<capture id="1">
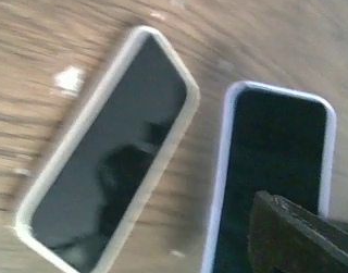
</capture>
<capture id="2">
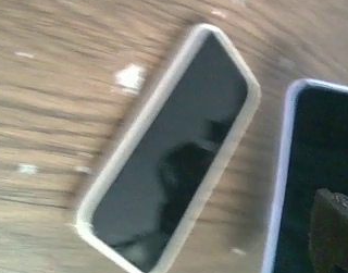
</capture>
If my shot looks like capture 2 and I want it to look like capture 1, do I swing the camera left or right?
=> right
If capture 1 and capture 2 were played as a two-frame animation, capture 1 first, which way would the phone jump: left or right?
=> right
